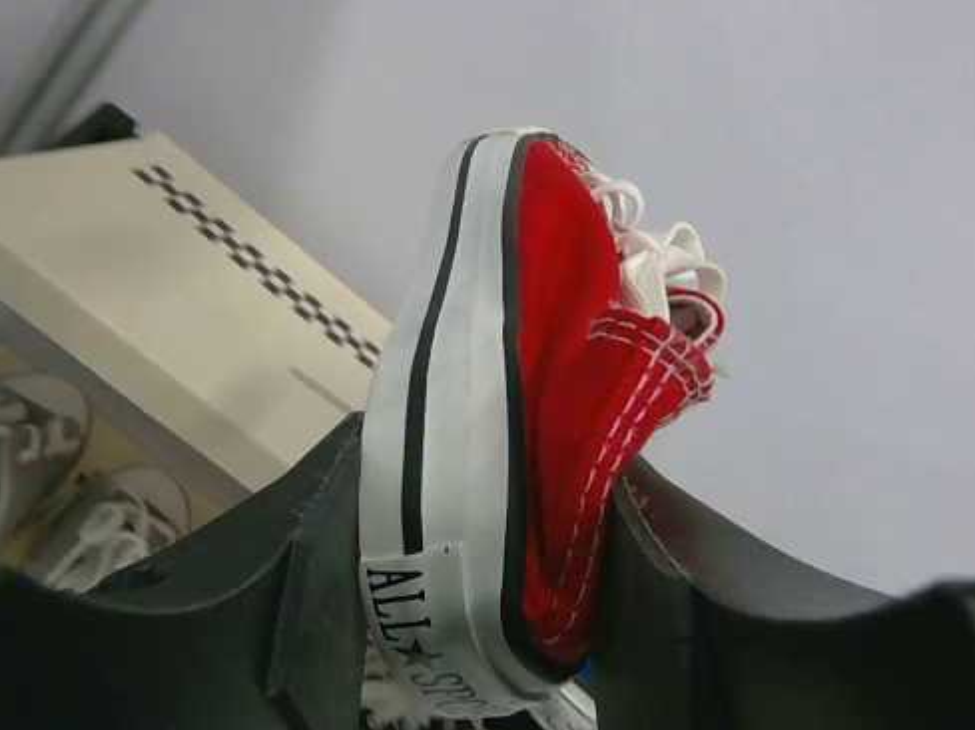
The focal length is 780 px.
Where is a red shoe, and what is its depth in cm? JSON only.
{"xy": [527, 373], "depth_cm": 12.7}
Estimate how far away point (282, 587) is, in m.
0.070
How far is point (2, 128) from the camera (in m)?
0.549
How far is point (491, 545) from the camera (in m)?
0.109
